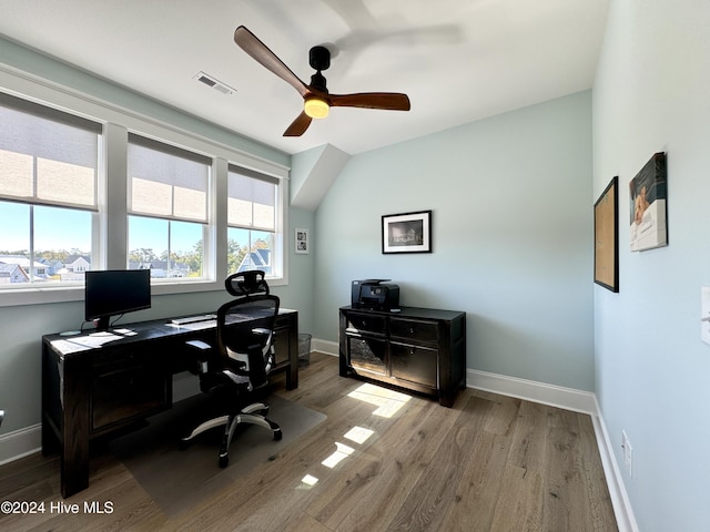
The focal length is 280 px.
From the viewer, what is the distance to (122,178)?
2461 millimetres

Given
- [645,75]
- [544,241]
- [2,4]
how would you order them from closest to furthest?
[645,75]
[2,4]
[544,241]

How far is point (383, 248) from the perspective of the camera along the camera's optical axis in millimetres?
3633

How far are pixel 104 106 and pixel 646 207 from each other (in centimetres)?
361

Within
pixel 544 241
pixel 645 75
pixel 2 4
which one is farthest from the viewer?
pixel 544 241

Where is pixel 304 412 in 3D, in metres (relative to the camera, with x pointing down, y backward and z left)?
(1.31, -2.53, 0.45)

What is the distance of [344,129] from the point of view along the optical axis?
3.22 meters

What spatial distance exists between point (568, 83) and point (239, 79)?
2773 mm

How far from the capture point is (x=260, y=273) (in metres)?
2.15

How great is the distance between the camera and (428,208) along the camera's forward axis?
3.29 meters

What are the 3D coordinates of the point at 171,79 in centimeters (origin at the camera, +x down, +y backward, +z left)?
(-155, -236, 152)

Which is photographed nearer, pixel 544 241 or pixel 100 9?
pixel 100 9

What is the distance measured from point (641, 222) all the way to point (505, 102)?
2036 millimetres

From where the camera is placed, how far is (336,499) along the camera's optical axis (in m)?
1.62

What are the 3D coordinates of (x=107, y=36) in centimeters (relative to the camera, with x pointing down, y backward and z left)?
(-155, -191, 167)

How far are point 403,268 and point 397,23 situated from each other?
232 cm

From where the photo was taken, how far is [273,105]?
2.75m

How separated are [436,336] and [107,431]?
100 inches

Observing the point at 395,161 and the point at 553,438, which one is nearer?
the point at 553,438

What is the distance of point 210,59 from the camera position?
2135 mm

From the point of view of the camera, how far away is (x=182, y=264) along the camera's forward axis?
2977mm

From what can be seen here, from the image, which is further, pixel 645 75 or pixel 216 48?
pixel 216 48

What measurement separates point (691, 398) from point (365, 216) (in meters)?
3.28
